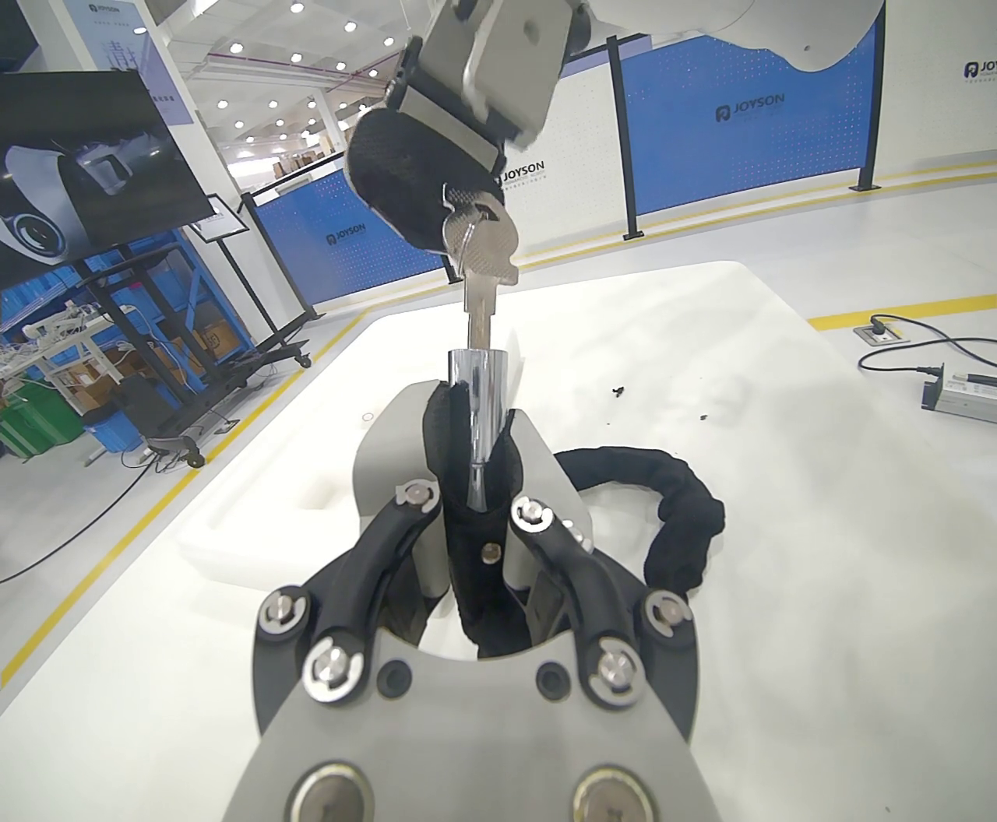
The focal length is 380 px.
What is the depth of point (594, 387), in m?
0.353
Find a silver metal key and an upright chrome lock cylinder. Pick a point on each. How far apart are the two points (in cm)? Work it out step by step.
Silver metal key: pixel (482, 250), depth ≈ 11.9 cm
Upright chrome lock cylinder: pixel (477, 405), depth ≈ 10.7 cm
Difference across the image ≈ 5.0 cm
Depth difference = 11.9 − 10.7 = 1.2 cm
Total distance = √(difference across the image² + depth difference²) = √(5.0² + 1.2²) = 5.1 cm
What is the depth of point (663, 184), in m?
2.478
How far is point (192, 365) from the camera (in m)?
2.516
